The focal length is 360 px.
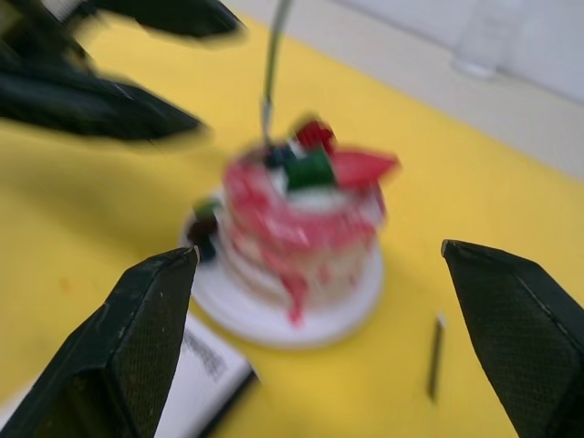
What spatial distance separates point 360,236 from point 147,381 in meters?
0.116

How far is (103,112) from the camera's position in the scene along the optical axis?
12.0 centimetres

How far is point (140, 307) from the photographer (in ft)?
0.217

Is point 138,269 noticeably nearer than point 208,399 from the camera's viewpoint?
Yes

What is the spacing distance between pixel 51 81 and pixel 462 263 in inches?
5.66

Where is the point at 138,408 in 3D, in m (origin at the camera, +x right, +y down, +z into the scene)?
(-0.028, 0.035, 0.065)

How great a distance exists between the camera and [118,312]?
0.065 metres

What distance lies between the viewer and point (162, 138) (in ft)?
0.422

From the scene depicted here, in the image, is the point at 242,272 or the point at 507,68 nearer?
the point at 242,272

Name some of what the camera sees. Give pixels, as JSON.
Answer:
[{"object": "short dark match", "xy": [434, 357]}]

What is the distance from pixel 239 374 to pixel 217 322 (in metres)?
0.033

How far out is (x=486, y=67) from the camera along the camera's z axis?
1.774ft

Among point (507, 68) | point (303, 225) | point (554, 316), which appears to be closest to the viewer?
point (554, 316)

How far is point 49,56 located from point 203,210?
10.4cm

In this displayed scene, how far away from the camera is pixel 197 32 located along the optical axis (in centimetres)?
16.5

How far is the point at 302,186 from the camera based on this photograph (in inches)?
6.28

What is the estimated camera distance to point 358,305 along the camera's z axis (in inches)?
7.71

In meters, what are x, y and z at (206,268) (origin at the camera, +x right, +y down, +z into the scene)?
(-0.045, 0.027, 0.193)
